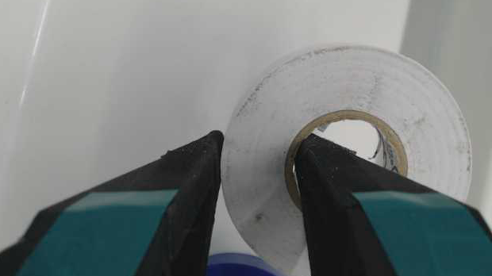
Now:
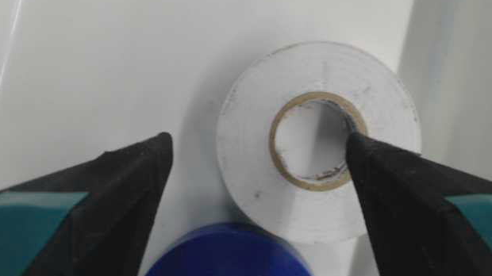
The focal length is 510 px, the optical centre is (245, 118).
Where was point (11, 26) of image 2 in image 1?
[26, 69]
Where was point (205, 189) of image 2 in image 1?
hidden
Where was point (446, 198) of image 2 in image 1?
on the gripper
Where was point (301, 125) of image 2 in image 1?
hidden
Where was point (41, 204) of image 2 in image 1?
on the gripper
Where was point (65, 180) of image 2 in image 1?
on the gripper
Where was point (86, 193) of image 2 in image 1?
on the gripper
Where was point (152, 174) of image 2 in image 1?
on the gripper
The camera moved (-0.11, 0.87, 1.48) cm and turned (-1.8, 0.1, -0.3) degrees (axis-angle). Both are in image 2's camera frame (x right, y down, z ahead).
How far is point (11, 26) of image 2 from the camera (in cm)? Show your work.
Match in image 1: (26, 69)
Lens distortion: small
Without the rotation = (26, 69) rotated by (1.8, -0.1, 0.3) degrees = (24, 52)
Parallax in y = 52 - 26 = 26 px
Pixels from centre = 52 - 118 = -66 px
Depth = (focal length × move down - pixels from centre × move ahead) / parallax = (510 × 0.87 - (-66) × 1.48) / 26 = (443.7 - (-97.68)) / 26 = 541.38 / 26 = 20.8 cm
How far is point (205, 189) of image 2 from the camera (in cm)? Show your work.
Match in image 1: hidden, so can't triangulate
Estimated depth ≈ 20.7 cm
